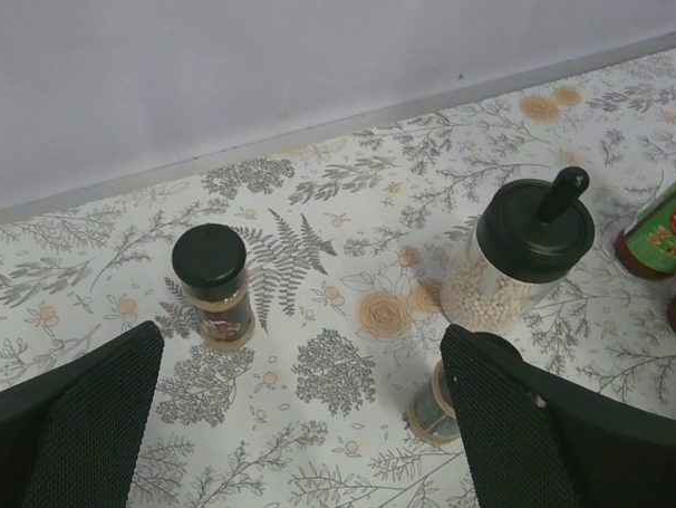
how much further does the gripper need to advance to be level with the knobbed lid at pixel (525, 252)
(in mm)
Around 101 millimeters.

Is it a move to the right to line the TCP up with the knobbed lid at pixel (525, 252)? Write 1 for yes and 0 for no.
1

What's the fingertip-to-target distance if the target is the dark black-capped jar at pixel (212, 285), in mm?
Around 121 millimeters.

